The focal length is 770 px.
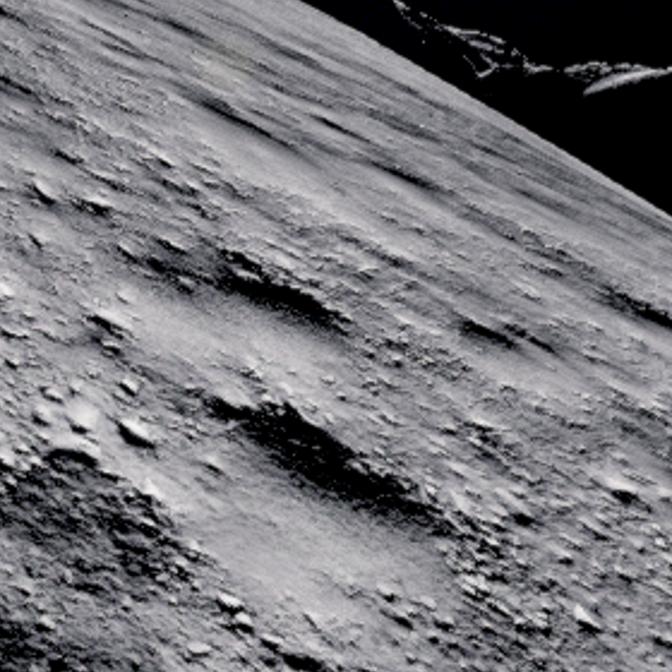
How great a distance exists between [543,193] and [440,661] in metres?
8.63

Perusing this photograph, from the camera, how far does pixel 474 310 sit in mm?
4446

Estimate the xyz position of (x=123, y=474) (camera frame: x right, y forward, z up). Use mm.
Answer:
(-516, 1855, -328)

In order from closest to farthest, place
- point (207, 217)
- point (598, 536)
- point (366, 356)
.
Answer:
1. point (598, 536)
2. point (366, 356)
3. point (207, 217)

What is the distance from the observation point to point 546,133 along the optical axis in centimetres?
2921

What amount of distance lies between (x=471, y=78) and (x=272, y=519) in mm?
34065

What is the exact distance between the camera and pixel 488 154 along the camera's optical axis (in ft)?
36.4

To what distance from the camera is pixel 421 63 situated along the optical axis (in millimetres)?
26873

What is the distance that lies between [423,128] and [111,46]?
207 inches

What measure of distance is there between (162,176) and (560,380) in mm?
2197

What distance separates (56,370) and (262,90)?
624 centimetres

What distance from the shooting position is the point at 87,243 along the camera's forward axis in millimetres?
2774

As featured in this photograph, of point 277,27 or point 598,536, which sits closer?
point 598,536

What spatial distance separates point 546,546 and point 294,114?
5.47m

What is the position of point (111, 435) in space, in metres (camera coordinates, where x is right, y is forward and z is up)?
(-0.58, 1.95, -0.25)

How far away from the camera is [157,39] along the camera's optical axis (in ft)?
24.9

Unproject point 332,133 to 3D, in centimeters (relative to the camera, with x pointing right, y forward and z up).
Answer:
(-4, 727, 194)

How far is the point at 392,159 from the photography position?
292 inches

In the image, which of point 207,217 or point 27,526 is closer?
point 27,526

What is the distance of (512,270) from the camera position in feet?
18.7

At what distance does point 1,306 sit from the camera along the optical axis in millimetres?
2143

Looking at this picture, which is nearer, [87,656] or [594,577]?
[87,656]

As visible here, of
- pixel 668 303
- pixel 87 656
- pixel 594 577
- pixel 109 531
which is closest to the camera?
pixel 87 656
